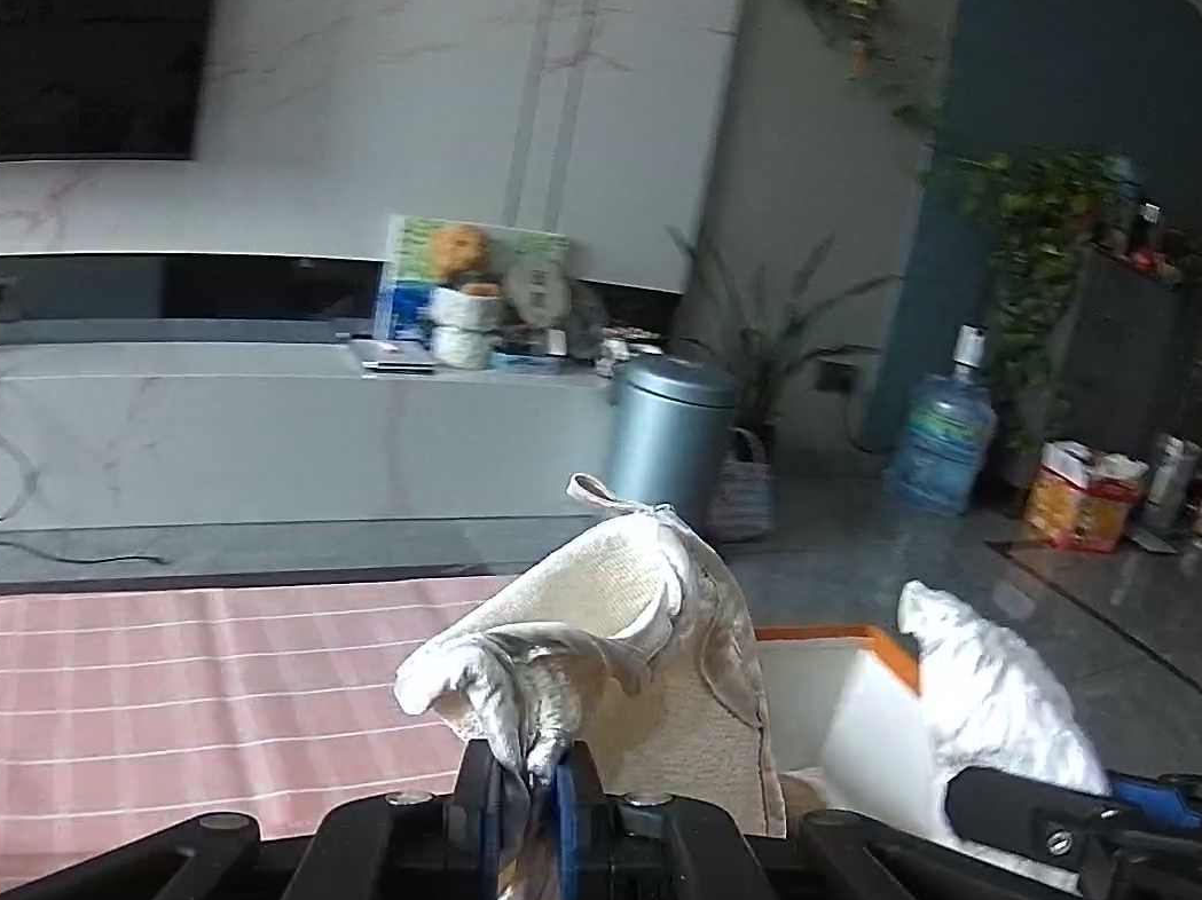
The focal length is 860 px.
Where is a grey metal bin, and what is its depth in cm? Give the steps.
Pixel: (676, 405)
Edges: (615, 425), (724, 452)
Apparent span = sqrt((724 - 615)^2 + (452 - 425)^2) = 112 px
True span ≈ 22.9 cm
Depth = focal length * true span / apparent span = 860 * 22.9 / 112 = 175.8 cm
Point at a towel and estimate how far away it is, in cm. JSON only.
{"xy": [619, 644], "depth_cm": 16.6}
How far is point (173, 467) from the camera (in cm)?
151.0
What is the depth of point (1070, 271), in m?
2.181
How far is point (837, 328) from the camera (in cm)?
230.3
